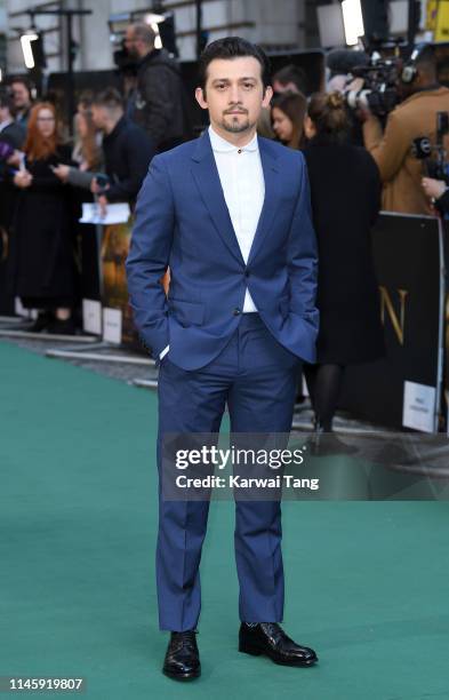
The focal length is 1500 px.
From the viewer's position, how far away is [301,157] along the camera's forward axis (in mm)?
4613

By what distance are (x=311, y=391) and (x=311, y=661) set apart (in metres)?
3.29

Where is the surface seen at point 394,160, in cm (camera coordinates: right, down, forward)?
(97, -108, 857)

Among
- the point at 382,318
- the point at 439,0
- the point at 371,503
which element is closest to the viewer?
the point at 371,503

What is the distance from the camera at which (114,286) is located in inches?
468

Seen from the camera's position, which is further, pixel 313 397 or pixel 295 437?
pixel 313 397

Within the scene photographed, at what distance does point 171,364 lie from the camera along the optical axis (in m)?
4.54

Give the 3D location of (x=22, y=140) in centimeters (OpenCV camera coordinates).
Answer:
(-181, -187, 1342)

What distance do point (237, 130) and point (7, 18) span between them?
4053 cm

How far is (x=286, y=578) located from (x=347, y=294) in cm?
232

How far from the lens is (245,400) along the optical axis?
4582 millimetres

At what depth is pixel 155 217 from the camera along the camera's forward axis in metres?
4.46

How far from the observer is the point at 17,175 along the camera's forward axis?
482 inches

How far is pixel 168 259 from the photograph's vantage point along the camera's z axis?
15.0ft

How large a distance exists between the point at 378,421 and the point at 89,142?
4.23 m

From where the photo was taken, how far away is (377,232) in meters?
8.52

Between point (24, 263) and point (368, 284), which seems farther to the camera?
point (24, 263)

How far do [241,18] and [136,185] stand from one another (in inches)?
706

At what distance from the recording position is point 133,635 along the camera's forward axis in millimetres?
5055

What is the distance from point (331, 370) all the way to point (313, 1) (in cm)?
2249

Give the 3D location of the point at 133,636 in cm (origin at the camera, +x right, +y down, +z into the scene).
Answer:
(-31, 96, 504)

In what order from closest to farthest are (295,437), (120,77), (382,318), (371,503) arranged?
(295,437)
(371,503)
(382,318)
(120,77)

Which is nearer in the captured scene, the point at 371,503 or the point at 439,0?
the point at 371,503
